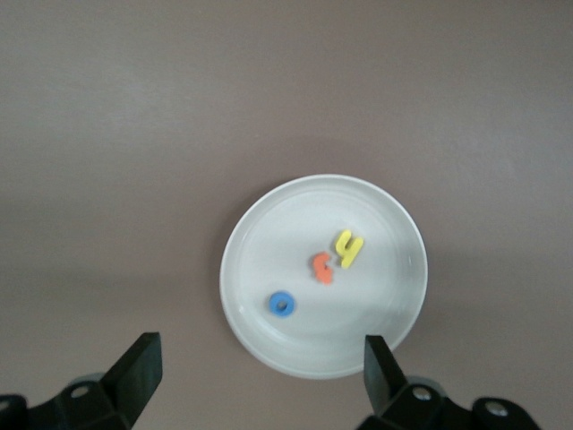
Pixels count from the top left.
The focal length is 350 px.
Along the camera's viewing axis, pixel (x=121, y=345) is 34.8 centimetres out.
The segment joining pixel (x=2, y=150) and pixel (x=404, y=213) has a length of 38.0 centimetres.
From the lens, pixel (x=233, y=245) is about 32.1 centimetres away.
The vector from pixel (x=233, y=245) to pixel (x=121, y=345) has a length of 16.0 centimetres.
